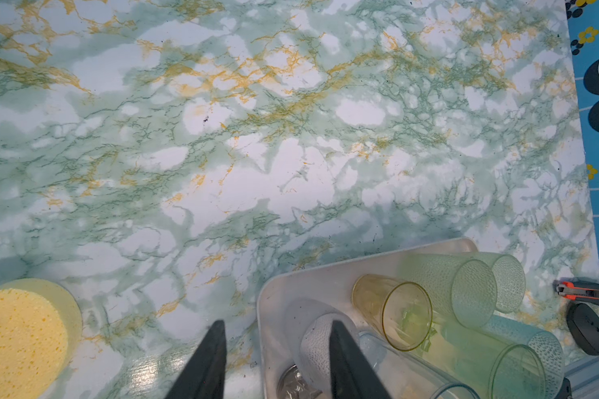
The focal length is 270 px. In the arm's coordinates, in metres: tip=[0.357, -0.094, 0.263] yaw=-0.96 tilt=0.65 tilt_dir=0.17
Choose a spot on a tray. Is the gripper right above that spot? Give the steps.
Tray: pixel (325, 283)
Spot straight below the gripper: (208, 247)
Error right in the picture ≈ 0.156 m
Error up in the picture ≈ -0.051 m
Picture right, in the arm's axes = (cos(yaw), sin(yaw)) = (cos(-0.96), sin(-0.96)) = (0.574, -0.819)
Picture up, in the arm's axes = (-sin(yaw), cos(yaw)) = (0.819, 0.574)
Move = error right × picture right + error up × picture up = 0.156 × (0.574, -0.819) + (-0.051) × (0.819, 0.574) = (0.048, -0.157) m
Goal = tip + move = (0.357, -0.094) + (0.048, -0.157) = (0.405, -0.251) m
Distance to move = √(0.048² + (-0.157)²) = 0.164 m
Lined up (within 0.02 m)? 0.164 ≥ 0.02, so no
